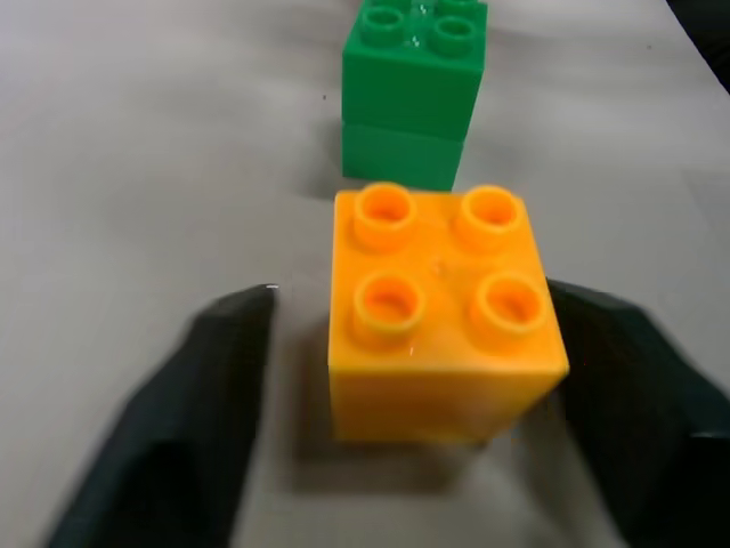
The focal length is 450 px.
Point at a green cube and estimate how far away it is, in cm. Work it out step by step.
Position in the image: (414, 54)
Opposite edges: (344, 64), (483, 71)
Apparent span = √((483 − 344)² + (71 − 64)²) = 139 px
Physical span ≈ 3.1 cm
Distance = focal length × physical span / apparent span = 450 × 3.1 / 139 = 10.0 cm
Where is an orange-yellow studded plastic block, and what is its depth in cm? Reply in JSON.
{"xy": [447, 343], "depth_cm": 6.8}
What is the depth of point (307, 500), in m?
0.079
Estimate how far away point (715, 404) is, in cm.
6.0
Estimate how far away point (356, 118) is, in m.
0.113
